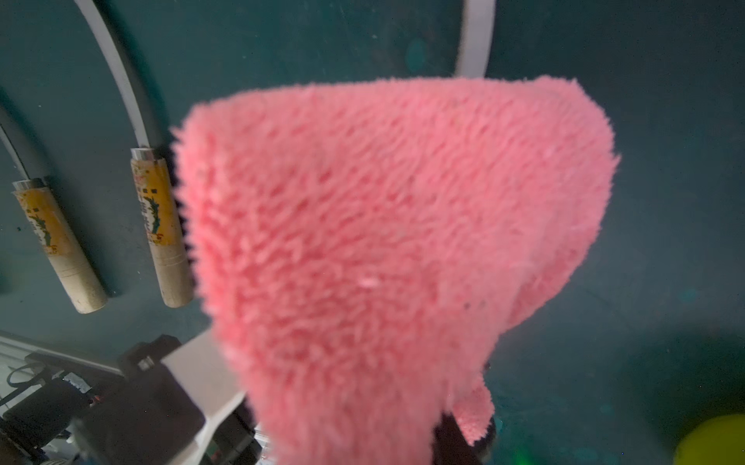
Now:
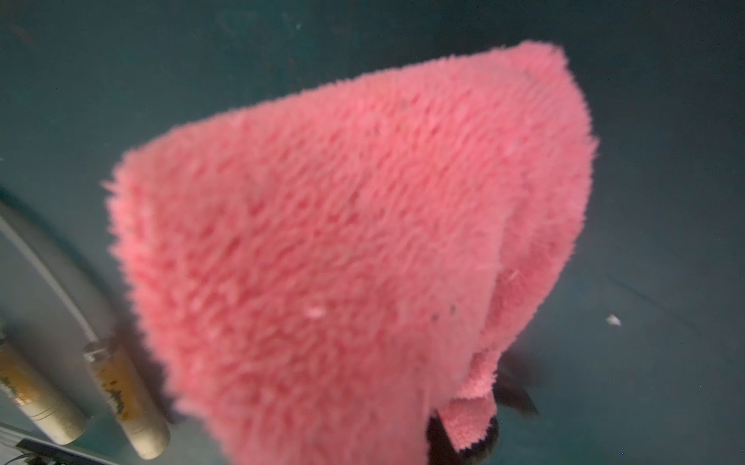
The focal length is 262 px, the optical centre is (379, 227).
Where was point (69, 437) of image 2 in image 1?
[91, 306]
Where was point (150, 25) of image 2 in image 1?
out of view
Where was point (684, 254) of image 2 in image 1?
out of view
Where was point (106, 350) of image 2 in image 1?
[153, 153]
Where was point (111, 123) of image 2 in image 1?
out of view
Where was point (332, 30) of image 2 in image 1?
out of view
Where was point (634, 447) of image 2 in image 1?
[684, 194]
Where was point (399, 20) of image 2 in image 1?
out of view
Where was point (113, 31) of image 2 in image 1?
out of view
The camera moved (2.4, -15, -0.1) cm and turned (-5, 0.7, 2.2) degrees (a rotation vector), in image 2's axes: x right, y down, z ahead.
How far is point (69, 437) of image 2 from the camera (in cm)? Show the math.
In image 1: (91, 306)
Lens distortion: small, but non-square pixels can throw off triangulation
Depth by eye ≈ 28.8 cm
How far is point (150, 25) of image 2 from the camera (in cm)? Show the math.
In image 1: out of view, so can't triangulate
Depth by eye ≈ 9.9 cm
